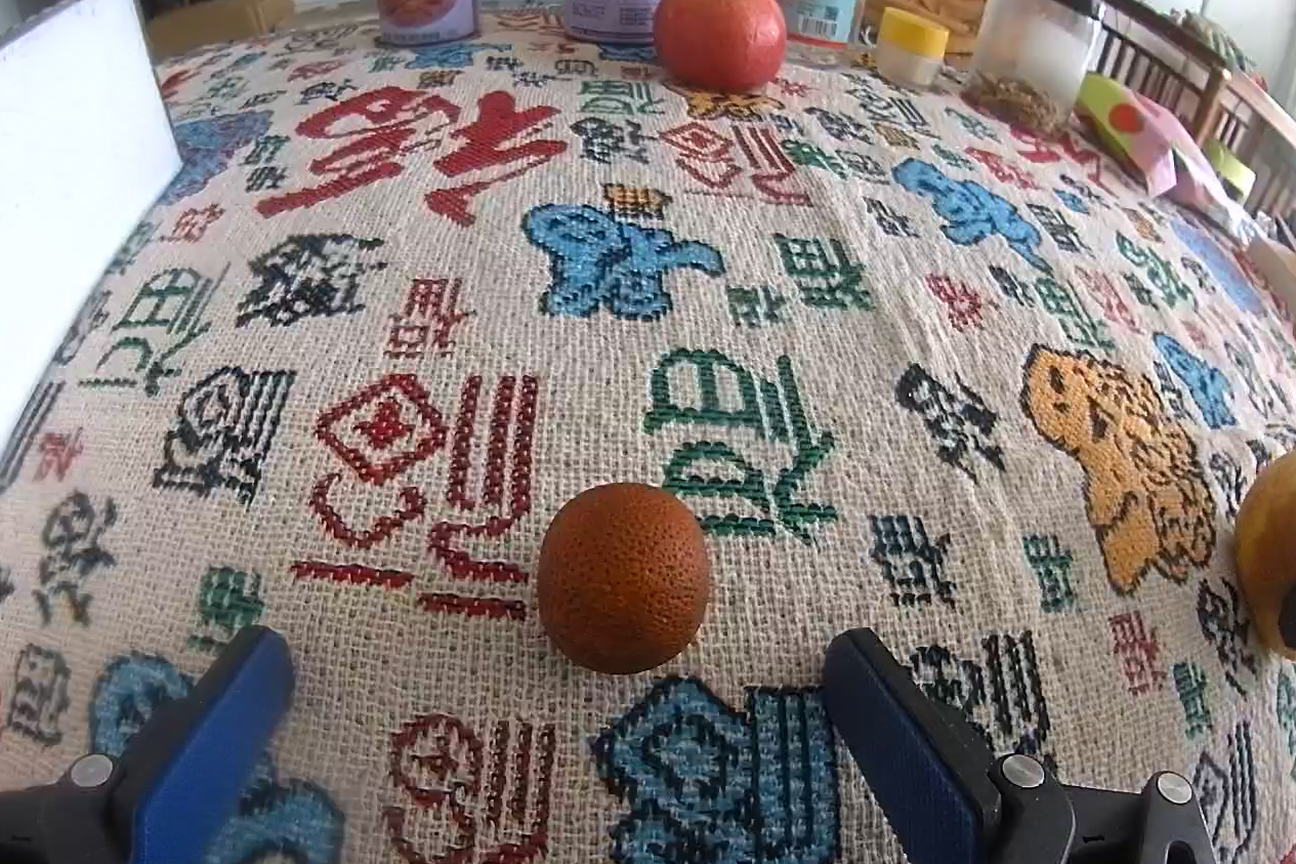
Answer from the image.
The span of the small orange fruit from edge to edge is 1.1 in.
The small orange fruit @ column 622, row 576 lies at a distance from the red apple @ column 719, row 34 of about 10.4 in.
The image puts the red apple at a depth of 9.3 in.
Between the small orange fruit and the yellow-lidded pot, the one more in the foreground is the small orange fruit.
